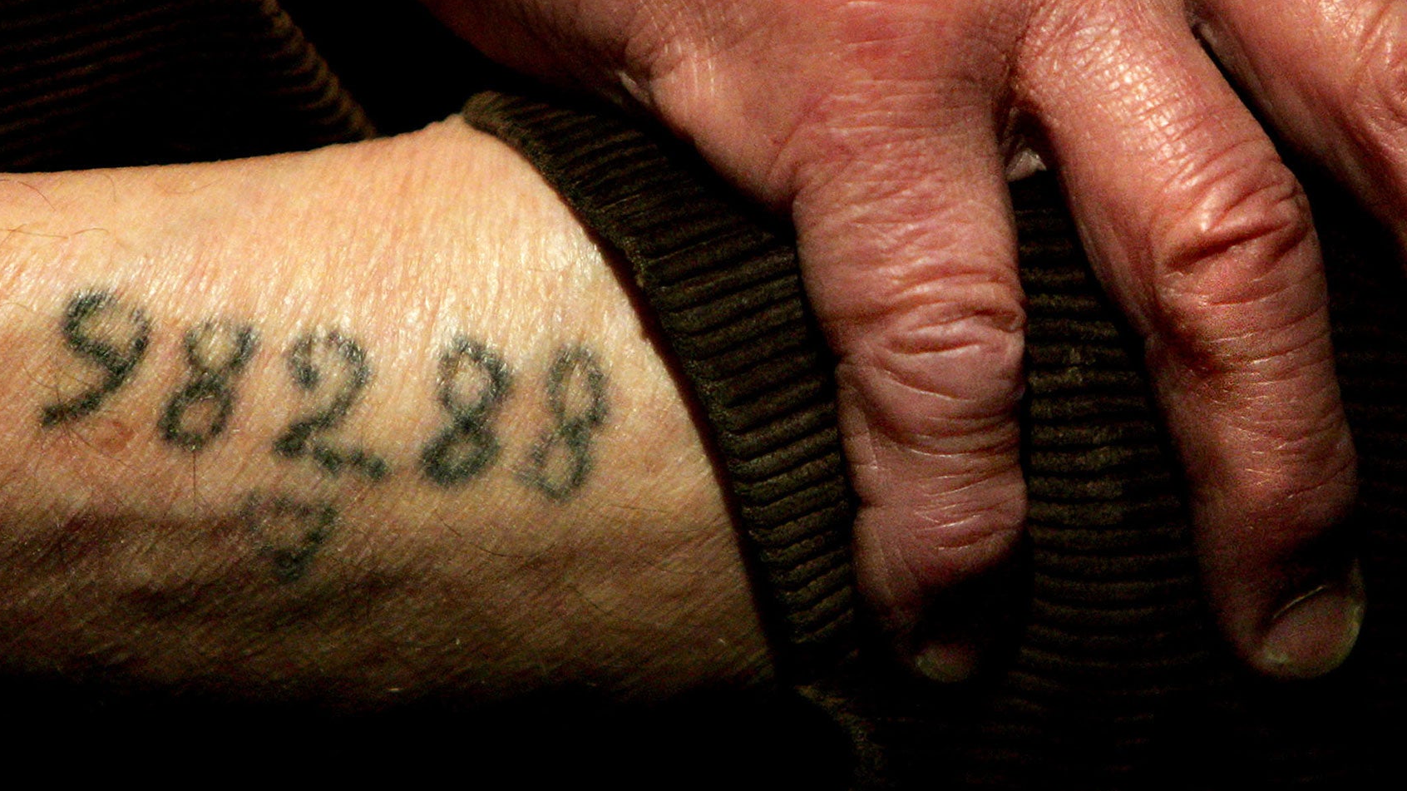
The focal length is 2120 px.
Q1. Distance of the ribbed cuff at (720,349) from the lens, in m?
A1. approximately 0.227 m

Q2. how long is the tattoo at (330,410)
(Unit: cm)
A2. approximately 6.0 cm

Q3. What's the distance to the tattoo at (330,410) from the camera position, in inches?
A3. approximately 9.1 in

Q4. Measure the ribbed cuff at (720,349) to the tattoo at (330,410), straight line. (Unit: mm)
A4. approximately 43 mm

